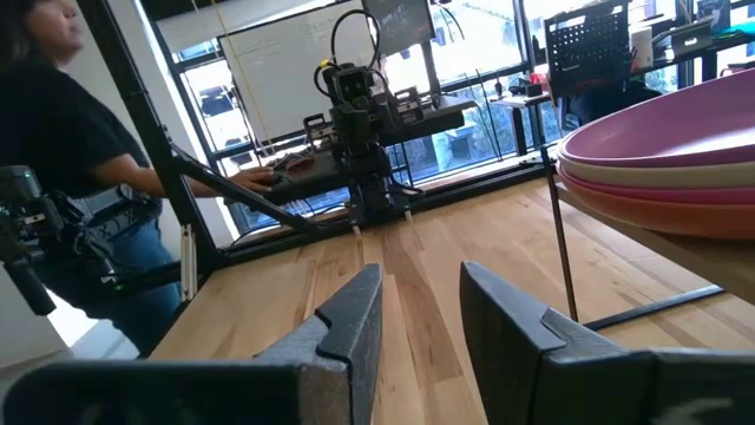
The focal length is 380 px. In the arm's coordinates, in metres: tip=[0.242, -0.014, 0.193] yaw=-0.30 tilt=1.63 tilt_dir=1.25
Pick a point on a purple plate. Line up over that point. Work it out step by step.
Purple plate: at (688, 129)
Spot straight below the gripper: below the image
Error right in the image ≈ 0.223 m
Error up in the image ≈ 0.202 m
Image right, in the arm's axes = (cos(yaw), sin(yaw)) = (cos(-0.30), sin(-0.30)) = (0.955, -0.296)
Image up, in the arm's axes = (-sin(yaw), cos(yaw)) = (0.296, 0.955)
Move = error right × image right + error up × image up = 0.223 × (0.955, -0.296) + 0.202 × (0.296, 0.955) = (0.273, 0.127) m
New position = tip + move = (0.242, -0.014) + (0.273, 0.127) = (0.515, 0.113) m
Distance to move = √(0.273² + 0.127²) = 0.301 m
Lined up to begin with (within 0.02 m)? 0.301 ≥ 0.02, so no
